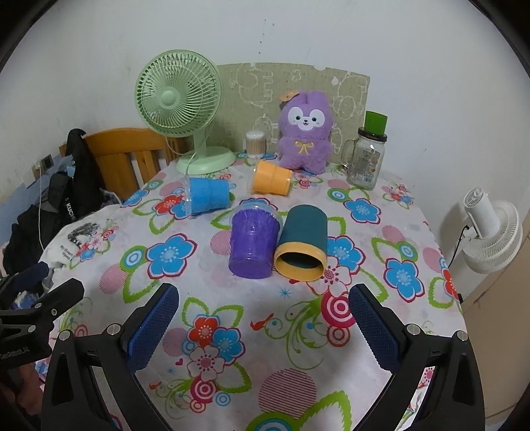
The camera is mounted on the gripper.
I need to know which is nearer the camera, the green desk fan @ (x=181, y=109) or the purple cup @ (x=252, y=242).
The purple cup.
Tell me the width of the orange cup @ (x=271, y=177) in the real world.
About 2.9 in.
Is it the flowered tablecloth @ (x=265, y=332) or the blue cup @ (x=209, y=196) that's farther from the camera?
The blue cup.
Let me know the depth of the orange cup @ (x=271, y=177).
About 15.1 in.
